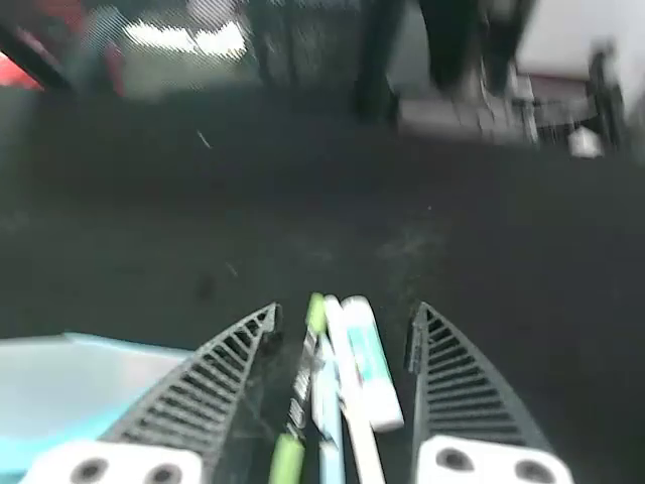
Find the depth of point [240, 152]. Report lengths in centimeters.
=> Maybe 41.0 centimeters.
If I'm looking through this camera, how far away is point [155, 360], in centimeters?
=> I'd estimate 30.3 centimeters.
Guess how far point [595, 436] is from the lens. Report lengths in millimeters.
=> About 268 millimeters.
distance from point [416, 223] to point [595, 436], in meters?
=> Approximately 0.176 meters.
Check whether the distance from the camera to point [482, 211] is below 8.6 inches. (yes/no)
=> no
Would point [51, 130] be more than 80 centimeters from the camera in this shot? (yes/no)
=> no
